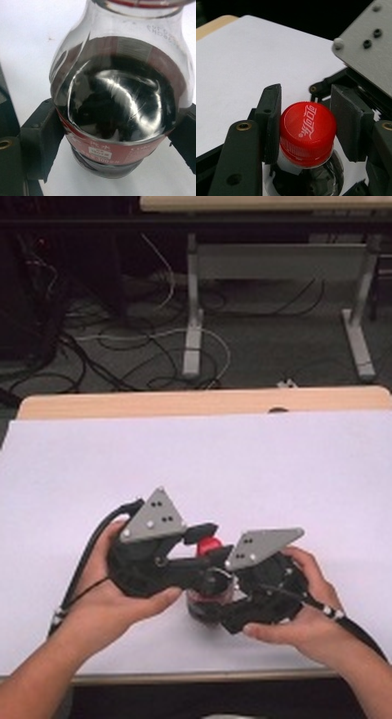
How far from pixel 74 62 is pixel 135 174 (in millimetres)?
144

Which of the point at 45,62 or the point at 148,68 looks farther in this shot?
the point at 45,62

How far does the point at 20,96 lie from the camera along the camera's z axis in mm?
233

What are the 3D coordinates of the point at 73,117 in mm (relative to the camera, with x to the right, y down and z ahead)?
(-10, 8, 73)

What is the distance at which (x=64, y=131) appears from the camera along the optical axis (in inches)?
3.77

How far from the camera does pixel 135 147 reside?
0.073m

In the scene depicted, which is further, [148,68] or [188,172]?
[188,172]

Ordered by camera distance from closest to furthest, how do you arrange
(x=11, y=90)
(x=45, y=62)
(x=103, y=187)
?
(x=103, y=187) < (x=11, y=90) < (x=45, y=62)

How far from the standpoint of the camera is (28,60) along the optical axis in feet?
0.873

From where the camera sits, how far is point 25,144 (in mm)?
71

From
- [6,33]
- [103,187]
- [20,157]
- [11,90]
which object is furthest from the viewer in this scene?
[6,33]

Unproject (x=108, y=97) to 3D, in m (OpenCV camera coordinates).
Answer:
(0.004, 0.000, 0.071)

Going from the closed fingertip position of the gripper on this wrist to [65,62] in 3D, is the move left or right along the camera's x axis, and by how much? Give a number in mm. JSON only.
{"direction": "left", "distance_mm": 23}

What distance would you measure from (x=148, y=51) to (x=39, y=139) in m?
0.056

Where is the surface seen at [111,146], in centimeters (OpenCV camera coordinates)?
(0.6, 2.0, 7.3)

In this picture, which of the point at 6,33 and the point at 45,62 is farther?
the point at 6,33

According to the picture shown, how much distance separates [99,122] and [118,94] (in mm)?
14

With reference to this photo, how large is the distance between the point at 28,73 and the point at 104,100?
0.211 meters

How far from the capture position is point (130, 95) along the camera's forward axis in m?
0.071

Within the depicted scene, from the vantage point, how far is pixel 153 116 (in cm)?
7.2

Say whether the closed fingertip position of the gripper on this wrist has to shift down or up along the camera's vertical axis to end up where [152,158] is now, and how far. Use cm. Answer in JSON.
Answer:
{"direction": "down", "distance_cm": 5.6}

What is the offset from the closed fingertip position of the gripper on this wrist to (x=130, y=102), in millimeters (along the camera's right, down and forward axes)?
(4, -5, -42)

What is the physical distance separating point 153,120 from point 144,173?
126 mm

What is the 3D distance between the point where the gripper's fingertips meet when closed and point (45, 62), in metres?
0.181

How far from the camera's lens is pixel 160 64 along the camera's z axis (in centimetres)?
7.2

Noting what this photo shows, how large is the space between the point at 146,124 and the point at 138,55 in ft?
0.092

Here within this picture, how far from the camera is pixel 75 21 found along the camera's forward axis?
305 mm
